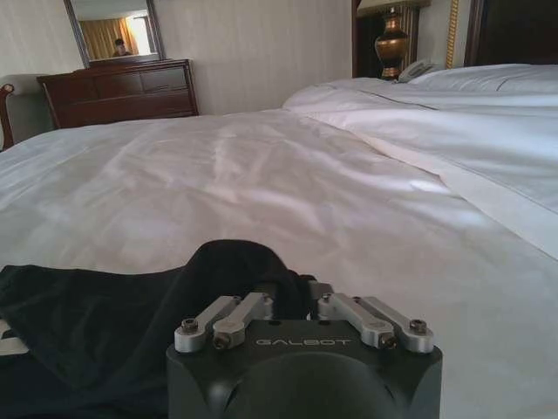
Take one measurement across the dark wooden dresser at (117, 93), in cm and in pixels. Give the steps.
Physical size ~ 113.4 cm
Edge pixels: (48, 100), (192, 86)
Size in pixels = sqrt((192 - 48)**2 + (100 - 86)**2) = 145 px
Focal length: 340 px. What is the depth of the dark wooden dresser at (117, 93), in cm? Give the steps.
Distance = focal length * physical size / size in pixels = 340 * 113.4 / 145 = 265.9 cm
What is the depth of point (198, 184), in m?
0.64
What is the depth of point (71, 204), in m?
0.59
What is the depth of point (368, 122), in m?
0.77
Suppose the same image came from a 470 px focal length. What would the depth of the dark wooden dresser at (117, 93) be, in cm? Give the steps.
Distance = focal length * physical size / size in pixels = 470 * 113.4 / 145 = 367.6 cm
